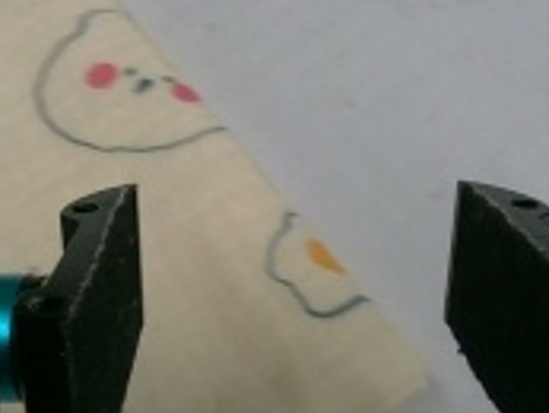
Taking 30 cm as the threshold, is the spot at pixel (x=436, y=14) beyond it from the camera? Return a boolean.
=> False
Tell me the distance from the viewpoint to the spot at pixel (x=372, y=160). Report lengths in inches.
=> About 6.7 in
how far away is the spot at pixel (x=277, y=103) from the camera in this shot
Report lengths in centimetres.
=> About 18.2 cm
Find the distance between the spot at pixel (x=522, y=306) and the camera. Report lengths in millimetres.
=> About 84 mm
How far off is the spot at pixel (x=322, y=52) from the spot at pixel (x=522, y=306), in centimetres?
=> About 12.1 cm
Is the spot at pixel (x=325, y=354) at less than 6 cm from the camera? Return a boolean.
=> False
